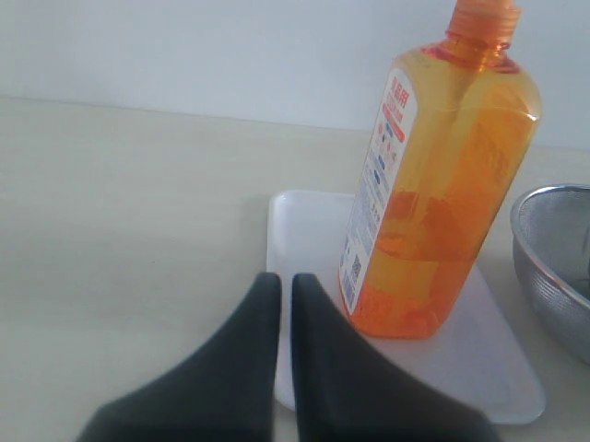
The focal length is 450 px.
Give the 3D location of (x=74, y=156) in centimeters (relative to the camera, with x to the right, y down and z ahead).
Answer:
(-25.9, -5.3, 54.0)

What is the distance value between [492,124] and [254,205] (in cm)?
28.9

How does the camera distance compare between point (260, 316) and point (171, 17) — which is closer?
point (260, 316)

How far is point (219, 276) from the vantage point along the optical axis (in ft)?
1.296

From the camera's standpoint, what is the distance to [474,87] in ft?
0.834

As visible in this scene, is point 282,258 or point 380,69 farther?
point 380,69

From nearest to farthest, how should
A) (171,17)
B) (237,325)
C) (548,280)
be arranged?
(237,325) < (548,280) < (171,17)

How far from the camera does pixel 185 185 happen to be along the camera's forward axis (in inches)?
20.26

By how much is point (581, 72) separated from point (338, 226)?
1.509 ft

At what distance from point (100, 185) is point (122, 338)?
0.715 feet

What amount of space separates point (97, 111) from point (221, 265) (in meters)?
0.375

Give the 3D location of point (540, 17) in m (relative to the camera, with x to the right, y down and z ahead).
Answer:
(0.328, -0.244, 0.607)

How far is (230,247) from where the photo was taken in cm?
43.1

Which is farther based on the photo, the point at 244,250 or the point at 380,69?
the point at 380,69

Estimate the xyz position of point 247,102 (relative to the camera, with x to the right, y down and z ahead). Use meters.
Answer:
(-0.067, -0.144, 0.667)

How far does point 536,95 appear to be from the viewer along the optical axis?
264 mm

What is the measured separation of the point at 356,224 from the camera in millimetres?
355

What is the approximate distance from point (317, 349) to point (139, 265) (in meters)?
0.350

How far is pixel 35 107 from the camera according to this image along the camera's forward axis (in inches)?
25.15

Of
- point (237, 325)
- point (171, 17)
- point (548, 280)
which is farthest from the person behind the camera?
point (171, 17)

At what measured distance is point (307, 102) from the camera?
0.670m

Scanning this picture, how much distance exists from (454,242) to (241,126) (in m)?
0.433

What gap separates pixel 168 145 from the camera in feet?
1.938
